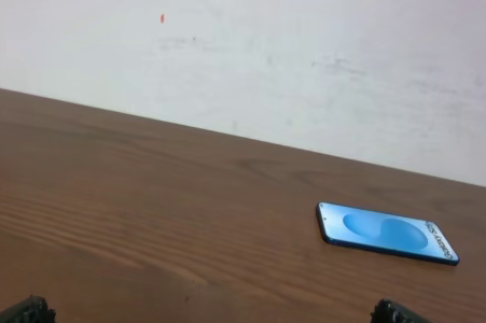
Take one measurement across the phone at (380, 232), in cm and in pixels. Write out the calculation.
Actual span ≈ 15.7 cm
Endpoints: (317, 221), (451, 245)
Span in the image = √((451 - 317)² + (245 - 221)²) = 136 px
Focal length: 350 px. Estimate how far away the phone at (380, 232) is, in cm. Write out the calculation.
Depth = focal length · actual span / span in the image = 350 · 15.7 / 136 = 40.4 cm
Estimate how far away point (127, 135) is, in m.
0.55
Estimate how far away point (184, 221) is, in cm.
38.6
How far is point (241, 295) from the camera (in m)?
0.31
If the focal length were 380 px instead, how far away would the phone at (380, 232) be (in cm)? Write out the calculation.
Depth = focal length · actual span / span in the image = 380 · 15.7 / 136 = 43.9 cm
